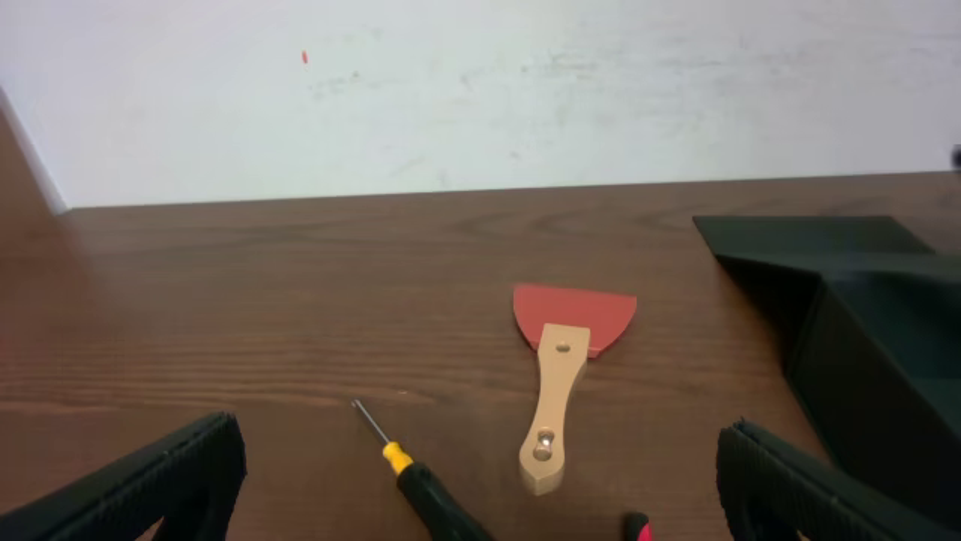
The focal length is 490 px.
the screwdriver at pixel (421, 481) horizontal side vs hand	left
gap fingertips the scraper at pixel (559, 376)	227 millimetres
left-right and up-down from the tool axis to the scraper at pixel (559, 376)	49 millimetres to the right, 127 millimetres down
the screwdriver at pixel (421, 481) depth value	256 millimetres
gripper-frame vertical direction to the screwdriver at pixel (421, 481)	down
